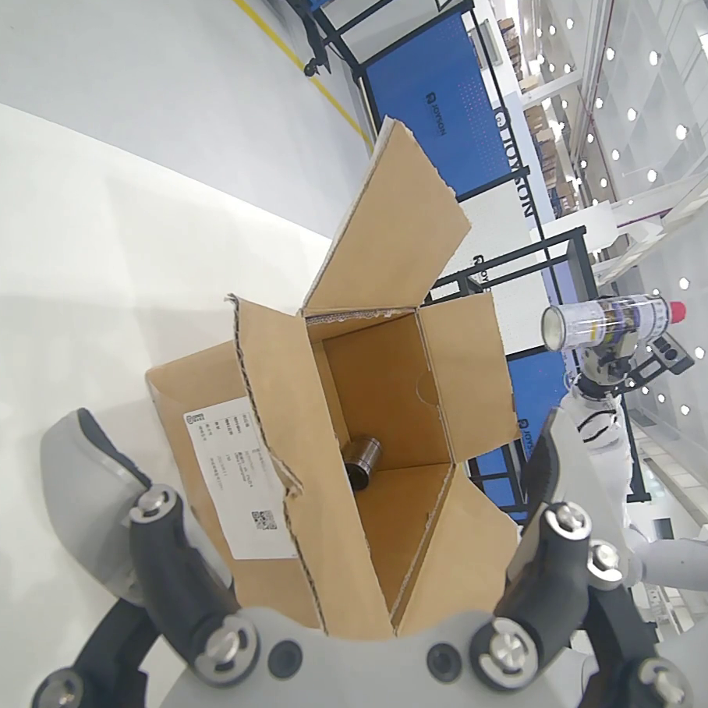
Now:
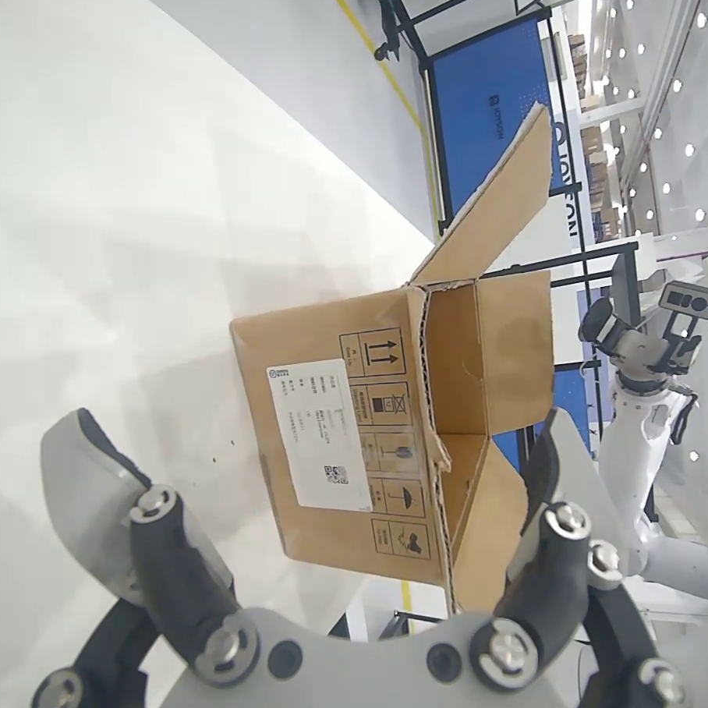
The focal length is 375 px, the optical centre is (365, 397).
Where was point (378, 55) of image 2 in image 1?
[308, 72]
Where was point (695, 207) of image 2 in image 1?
[646, 168]
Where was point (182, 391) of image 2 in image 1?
hidden
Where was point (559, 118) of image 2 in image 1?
[498, 103]
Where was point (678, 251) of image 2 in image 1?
[637, 214]
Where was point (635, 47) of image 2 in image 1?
[563, 22]
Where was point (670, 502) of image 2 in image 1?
[670, 458]
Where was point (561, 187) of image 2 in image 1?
[507, 174]
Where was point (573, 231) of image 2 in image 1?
[529, 212]
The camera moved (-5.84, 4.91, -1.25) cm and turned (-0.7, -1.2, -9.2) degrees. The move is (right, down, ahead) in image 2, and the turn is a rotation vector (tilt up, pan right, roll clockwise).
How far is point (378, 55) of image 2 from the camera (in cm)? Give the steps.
In image 1: (308, 72)
Lens distortion: too large to triangulate
Depth ~ 234.9 cm
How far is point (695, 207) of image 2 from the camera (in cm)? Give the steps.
In image 1: (646, 168)
Lens distortion: too large to triangulate
Depth ~ 458.3 cm
